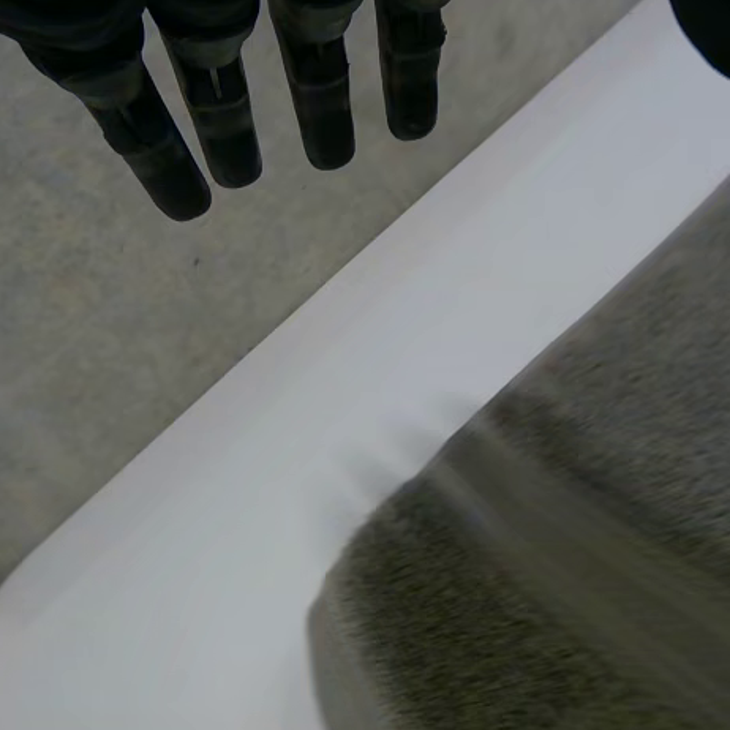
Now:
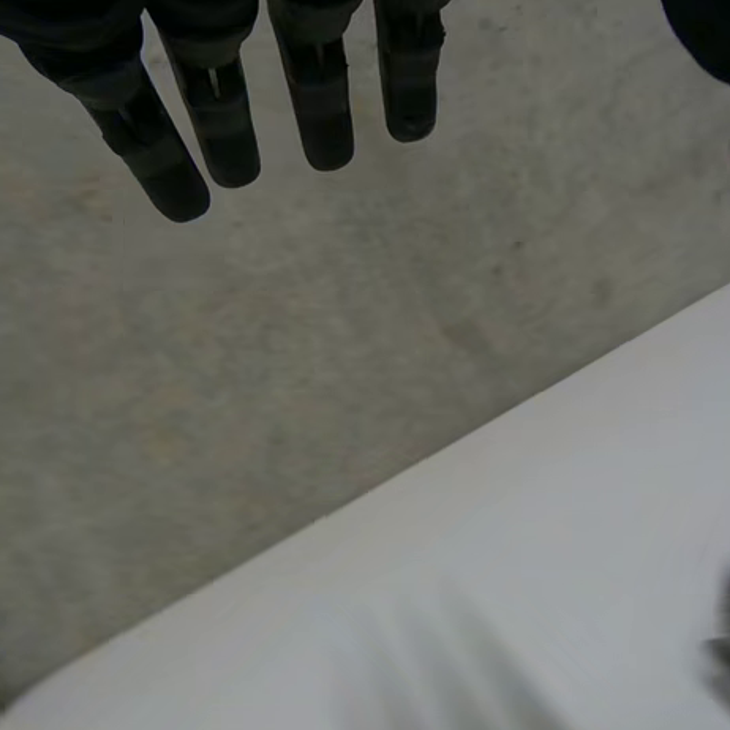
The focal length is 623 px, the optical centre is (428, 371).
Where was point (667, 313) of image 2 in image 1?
[577, 57]
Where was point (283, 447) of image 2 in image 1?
[209, 269]
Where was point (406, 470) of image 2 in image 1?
[346, 268]
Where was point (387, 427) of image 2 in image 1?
[315, 226]
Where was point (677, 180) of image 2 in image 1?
out of view
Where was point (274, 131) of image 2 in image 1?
out of view
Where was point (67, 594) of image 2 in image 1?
[15, 473]
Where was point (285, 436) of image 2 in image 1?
[207, 256]
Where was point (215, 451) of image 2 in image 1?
[134, 286]
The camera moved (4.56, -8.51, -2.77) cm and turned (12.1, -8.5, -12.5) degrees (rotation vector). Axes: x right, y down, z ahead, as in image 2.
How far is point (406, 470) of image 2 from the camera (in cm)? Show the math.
Match in image 1: (346, 268)
Lens distortion: small
With the camera's turn undone = (346, 268) rotated by (-12.1, 8.5, 12.5) degrees = (449, 395)
Disparity in y = 395 - 470 = -75 px
Pixels from centre = 395 - 371 = 24 px
Depth = (focal length * move down - pixels from centre * move ahead) / disparity = (623 * (-8.51) - 24 * (-2.77)) / (-75) = (-5301.73 - (-66.48)) / (-75) = -5235.25 / (-75) = 69.8 cm
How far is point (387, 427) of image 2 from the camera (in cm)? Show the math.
Match in image 1: (315, 226)
Lens distortion: small
With the camera's turn undone = (315, 226) rotated by (-12.1, 8.5, 12.5) degrees = (429, 350)
Disparity in y = 350 - 427 = -77 px
Pixels from centre = 350 - 371 = -21 px
Depth = (focal length * move down - pixels from centre * move ahead) / disparity = (623 * (-8.51) - (-21) * (-2.77)) / (-77) = (-5301.73 - 58.17) / (-77) = -5359.9 / (-77) = 69.6 cm
